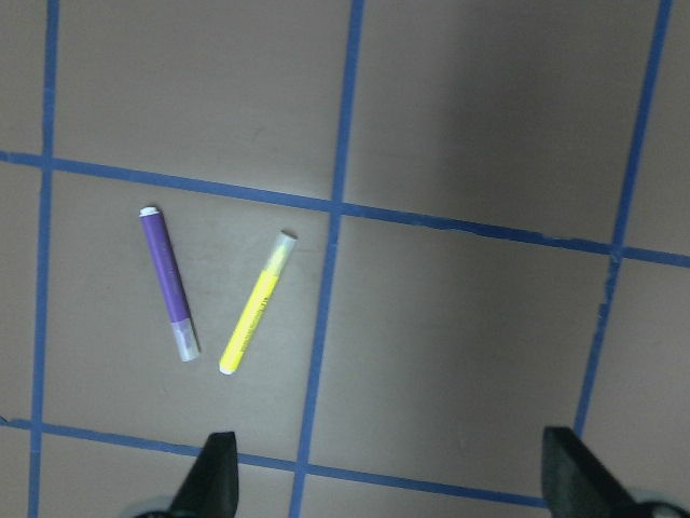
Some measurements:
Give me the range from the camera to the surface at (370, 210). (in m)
About 0.420 metres.
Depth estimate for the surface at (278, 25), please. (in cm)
39.6 centimetres, roughly.
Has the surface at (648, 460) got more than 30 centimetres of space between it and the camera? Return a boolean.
True
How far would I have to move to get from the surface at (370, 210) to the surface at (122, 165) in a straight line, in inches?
About 8.2 inches.
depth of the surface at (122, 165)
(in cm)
It's roughly 41.4 centimetres from the lens.
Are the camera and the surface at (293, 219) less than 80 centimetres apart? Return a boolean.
True
